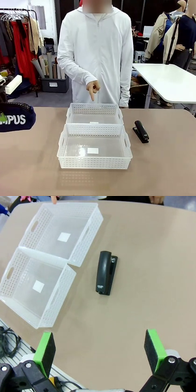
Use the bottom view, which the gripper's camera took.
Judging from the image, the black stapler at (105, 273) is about 11.4cm long.
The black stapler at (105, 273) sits 44.7cm from the camera.
